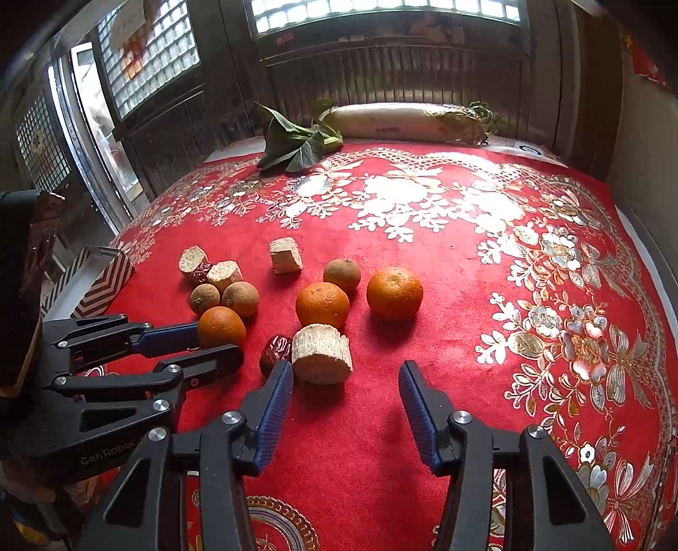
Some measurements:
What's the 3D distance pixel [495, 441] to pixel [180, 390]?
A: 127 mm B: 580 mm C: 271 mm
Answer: A
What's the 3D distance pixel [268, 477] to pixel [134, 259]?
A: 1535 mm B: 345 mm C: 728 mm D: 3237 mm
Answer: B
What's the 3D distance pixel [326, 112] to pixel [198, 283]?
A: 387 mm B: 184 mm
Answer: A
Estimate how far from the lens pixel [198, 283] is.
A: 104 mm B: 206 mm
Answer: B
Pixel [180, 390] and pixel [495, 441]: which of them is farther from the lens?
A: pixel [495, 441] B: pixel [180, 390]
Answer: B
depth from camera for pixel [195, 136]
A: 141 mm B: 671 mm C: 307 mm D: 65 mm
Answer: B
